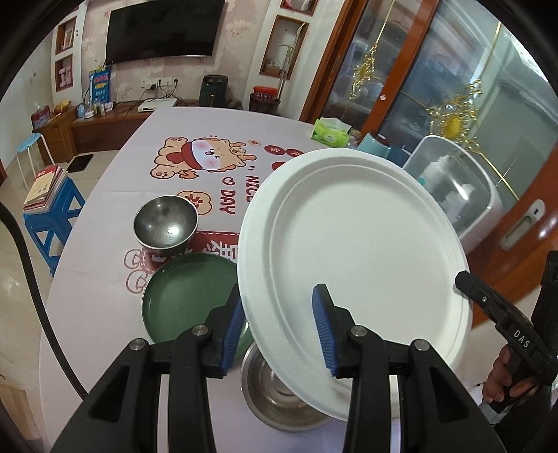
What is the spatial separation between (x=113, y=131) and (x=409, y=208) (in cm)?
216.8

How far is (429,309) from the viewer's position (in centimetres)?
13.9

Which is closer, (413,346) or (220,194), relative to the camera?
(413,346)

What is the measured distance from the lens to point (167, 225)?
320 millimetres

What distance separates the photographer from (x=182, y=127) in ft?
1.885

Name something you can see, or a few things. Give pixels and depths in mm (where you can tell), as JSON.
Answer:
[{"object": "green tissue pack", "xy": [330, 131], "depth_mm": 702}, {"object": "TV", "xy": [163, 29]}, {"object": "desk", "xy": [115, 223], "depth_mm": 320}]

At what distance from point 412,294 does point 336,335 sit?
0.108m

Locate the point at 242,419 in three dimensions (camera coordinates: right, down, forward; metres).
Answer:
(-0.046, 0.237, 0.200)

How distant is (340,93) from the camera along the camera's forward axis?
1.132 meters

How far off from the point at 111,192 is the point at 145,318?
304mm

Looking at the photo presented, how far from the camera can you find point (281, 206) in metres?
0.127

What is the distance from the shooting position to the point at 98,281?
0.250 metres

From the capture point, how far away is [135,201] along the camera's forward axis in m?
0.362

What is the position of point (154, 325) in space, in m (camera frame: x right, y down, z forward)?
(-0.167, 0.120, 0.237)

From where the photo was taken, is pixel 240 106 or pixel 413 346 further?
pixel 240 106

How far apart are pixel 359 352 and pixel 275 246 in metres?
0.073

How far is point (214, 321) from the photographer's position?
0.079 metres
